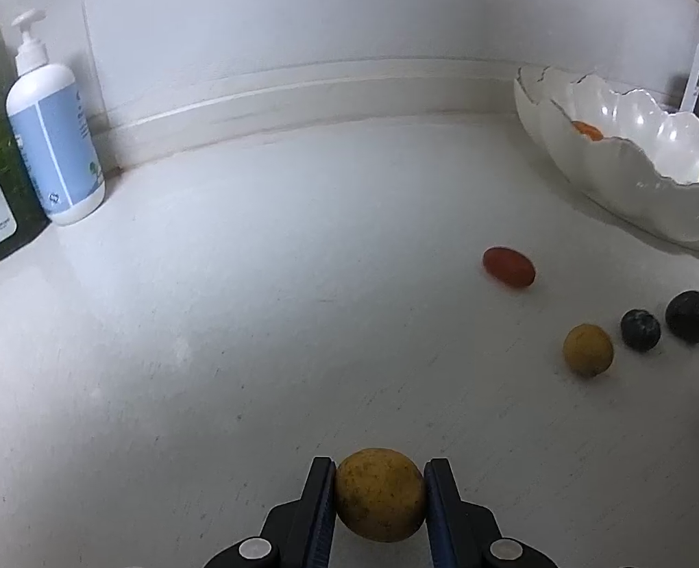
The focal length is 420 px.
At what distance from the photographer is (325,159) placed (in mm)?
329

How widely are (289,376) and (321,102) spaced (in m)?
0.306

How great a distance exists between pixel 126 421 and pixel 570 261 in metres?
0.245

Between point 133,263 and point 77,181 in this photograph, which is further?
point 77,181

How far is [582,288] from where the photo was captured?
20.6cm

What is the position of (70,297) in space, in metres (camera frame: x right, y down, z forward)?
(-0.173, 0.000, 0.221)

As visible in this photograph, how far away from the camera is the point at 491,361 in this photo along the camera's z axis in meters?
0.170

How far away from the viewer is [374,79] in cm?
38.4

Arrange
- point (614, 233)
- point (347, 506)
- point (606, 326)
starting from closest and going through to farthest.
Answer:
point (347, 506) → point (606, 326) → point (614, 233)

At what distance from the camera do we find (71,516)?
120mm

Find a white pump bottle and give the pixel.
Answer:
(53, 125)

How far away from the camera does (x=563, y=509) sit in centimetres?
11.7

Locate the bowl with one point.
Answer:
[659,173]

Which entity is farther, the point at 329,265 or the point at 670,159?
the point at 670,159

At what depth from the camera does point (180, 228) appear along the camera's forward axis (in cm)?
26.4

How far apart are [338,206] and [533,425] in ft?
0.590

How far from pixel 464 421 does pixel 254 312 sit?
0.358ft

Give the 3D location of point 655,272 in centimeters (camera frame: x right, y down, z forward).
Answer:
(19.3, -1.7, 21.8)

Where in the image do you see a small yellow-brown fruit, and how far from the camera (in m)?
[379, 496], 0.091 m

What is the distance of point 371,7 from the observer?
34.5cm
